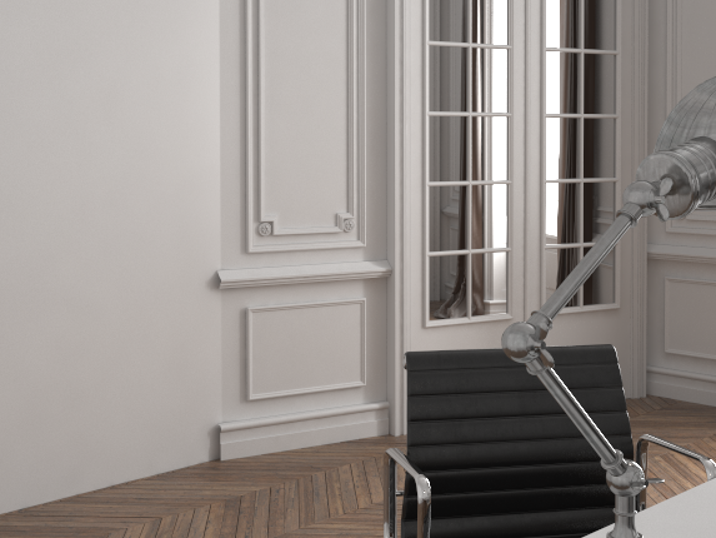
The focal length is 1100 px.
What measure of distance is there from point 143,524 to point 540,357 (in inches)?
133

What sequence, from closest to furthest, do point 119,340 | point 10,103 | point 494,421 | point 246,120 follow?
1. point 494,421
2. point 10,103
3. point 119,340
4. point 246,120

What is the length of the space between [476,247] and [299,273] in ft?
3.14

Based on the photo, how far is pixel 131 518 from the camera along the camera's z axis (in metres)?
4.15

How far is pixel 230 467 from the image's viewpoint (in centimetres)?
477

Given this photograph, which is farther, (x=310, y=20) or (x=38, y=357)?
(x=310, y=20)

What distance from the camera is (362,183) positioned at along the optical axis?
509 cm

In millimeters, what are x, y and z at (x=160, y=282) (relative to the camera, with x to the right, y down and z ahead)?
(-813, 51, 4605)

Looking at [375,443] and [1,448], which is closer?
[1,448]

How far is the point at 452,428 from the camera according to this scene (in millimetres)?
2331

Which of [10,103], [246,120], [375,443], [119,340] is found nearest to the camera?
[10,103]

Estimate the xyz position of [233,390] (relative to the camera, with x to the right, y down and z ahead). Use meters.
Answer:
(-0.54, 0.53, 4.90)

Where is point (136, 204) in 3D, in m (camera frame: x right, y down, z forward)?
(-0.89, -0.26, 4.49)

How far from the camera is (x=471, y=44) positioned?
17.2 ft

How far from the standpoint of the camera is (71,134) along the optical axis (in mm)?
4263

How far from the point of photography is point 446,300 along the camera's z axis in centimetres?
533

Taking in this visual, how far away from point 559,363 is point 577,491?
0.27 metres

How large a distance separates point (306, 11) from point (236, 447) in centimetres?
194

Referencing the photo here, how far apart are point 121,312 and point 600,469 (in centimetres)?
258

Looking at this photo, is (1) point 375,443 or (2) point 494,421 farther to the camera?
(1) point 375,443

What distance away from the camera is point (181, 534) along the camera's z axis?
397 centimetres

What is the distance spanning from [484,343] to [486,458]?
3.14 metres

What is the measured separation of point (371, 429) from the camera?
5220mm
